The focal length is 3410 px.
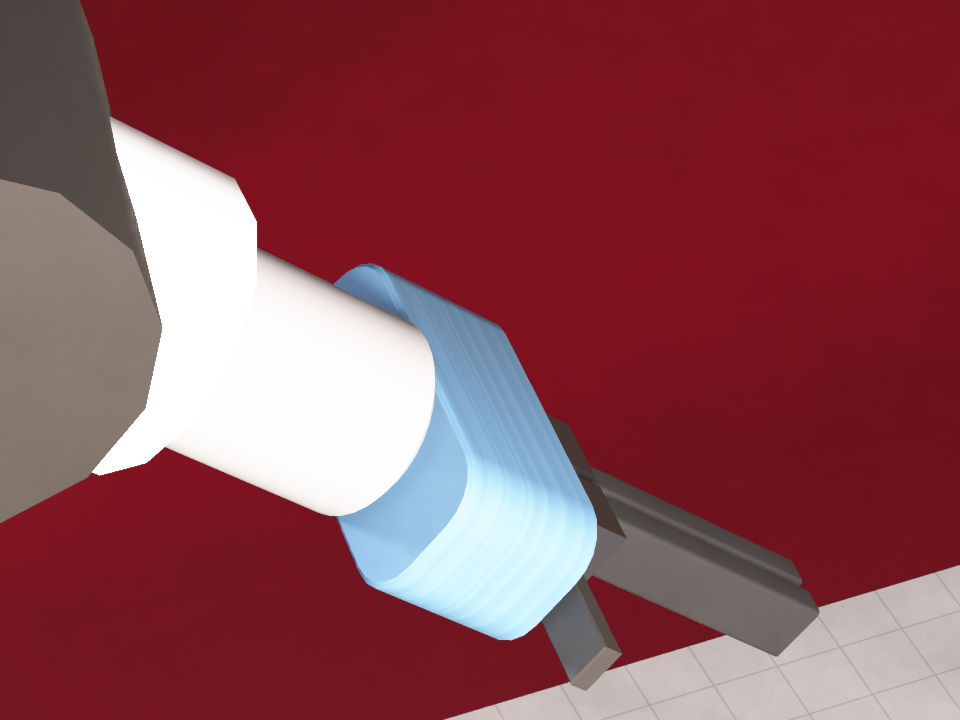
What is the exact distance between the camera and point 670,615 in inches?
102.20

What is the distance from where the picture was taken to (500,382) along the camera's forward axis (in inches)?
32.99

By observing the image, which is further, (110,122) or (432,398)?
(432,398)

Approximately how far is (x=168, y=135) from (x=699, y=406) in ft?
1.90

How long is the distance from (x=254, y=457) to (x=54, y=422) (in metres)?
0.08

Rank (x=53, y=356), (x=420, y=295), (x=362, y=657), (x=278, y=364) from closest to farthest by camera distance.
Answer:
1. (x=53, y=356)
2. (x=278, y=364)
3. (x=420, y=295)
4. (x=362, y=657)

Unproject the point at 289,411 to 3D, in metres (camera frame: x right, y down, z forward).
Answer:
(-0.043, 0.012, 0.779)

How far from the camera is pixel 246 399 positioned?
77.2cm

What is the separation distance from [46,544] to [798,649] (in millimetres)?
1363

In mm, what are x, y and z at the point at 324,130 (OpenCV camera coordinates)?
(-139, -205, 3055)

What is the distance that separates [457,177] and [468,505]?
2226 mm

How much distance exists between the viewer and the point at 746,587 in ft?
2.92

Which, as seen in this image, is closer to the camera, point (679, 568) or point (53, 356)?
point (53, 356)

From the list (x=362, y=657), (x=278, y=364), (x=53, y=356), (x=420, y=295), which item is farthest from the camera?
(x=362, y=657)

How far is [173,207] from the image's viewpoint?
745 mm

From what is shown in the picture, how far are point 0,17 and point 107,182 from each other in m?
0.05

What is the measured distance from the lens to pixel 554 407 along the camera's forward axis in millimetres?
2775

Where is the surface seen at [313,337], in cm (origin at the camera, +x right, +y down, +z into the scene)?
(-3.8, -0.5, 78.1)

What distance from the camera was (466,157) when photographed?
3027 millimetres

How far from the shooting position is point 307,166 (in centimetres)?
301.4

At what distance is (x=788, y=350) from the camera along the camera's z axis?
9.295 feet

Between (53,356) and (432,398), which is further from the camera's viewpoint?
(432,398)

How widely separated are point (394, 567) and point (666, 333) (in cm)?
206.0
